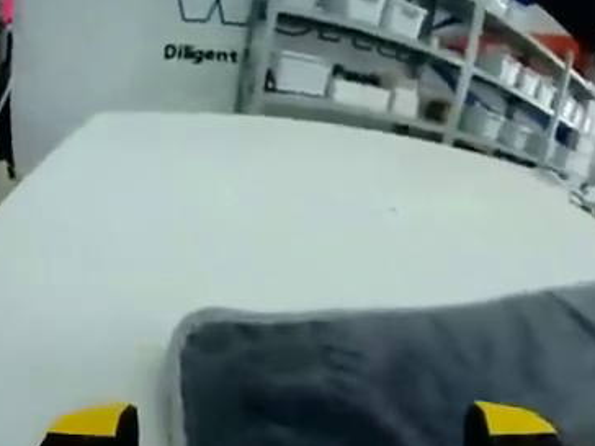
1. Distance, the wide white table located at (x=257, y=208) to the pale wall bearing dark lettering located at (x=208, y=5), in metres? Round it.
2.3 meters.
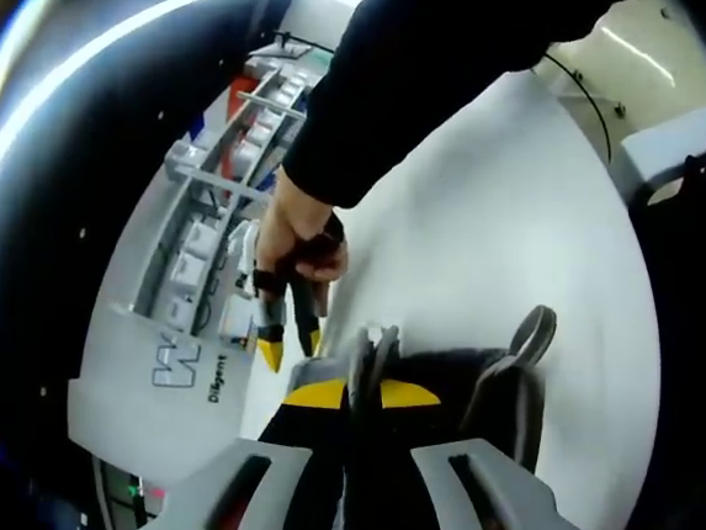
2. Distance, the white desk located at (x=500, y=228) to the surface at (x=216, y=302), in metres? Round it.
2.9 meters.
